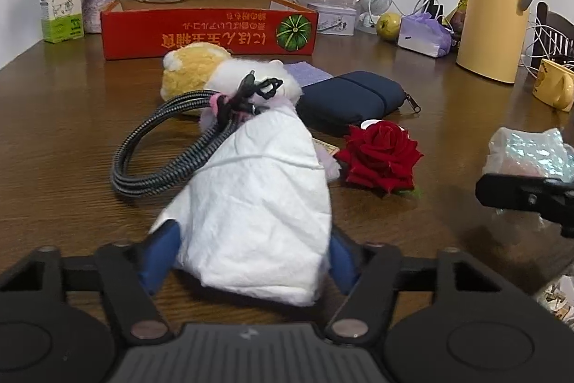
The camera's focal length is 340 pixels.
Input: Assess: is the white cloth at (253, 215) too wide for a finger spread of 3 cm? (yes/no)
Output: yes
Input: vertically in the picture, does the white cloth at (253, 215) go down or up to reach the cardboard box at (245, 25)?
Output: up
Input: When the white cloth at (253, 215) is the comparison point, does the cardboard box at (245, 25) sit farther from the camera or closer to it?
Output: farther
